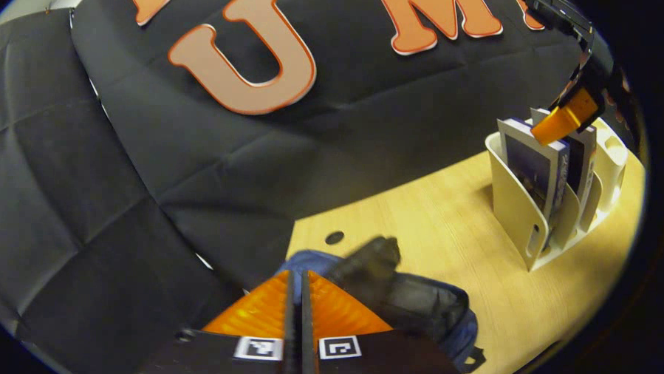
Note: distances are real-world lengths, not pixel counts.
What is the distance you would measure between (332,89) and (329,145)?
16.9 centimetres

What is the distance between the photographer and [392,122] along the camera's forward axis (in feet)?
1.872

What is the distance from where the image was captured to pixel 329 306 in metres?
0.099

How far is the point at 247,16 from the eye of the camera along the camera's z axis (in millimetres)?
339

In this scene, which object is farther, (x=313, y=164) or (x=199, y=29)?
(x=313, y=164)

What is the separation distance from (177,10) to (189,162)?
46.9 cm

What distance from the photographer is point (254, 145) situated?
23.11 inches

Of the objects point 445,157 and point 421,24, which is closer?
point 421,24

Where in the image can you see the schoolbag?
(410, 303)

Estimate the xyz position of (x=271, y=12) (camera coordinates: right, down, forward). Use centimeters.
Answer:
(-9.9, -38.9, 33.5)

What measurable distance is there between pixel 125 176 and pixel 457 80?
3.057ft

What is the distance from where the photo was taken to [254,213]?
2.354ft

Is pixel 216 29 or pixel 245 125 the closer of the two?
pixel 216 29

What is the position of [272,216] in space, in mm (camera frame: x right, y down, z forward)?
(-190, 110, 747)

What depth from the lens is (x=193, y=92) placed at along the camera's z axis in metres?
0.470

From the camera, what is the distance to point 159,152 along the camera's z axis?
0.507 metres

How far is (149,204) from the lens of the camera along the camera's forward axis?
52.1 centimetres

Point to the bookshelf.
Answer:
(520, 199)

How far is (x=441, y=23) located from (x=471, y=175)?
46.3cm
